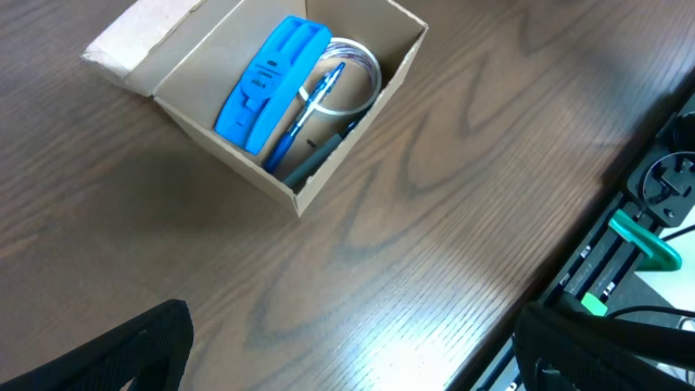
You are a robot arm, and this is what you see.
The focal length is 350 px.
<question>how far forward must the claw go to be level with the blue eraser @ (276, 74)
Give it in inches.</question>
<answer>11.2in</answer>
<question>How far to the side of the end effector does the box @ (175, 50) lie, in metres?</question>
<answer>0.139m left</answer>
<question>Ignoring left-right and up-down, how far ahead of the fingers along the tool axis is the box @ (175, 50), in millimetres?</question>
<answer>232mm</answer>
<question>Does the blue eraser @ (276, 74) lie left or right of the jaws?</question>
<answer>left</answer>
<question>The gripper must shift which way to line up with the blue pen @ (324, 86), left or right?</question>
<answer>left</answer>
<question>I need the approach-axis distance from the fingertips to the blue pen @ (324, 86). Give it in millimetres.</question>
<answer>302mm</answer>
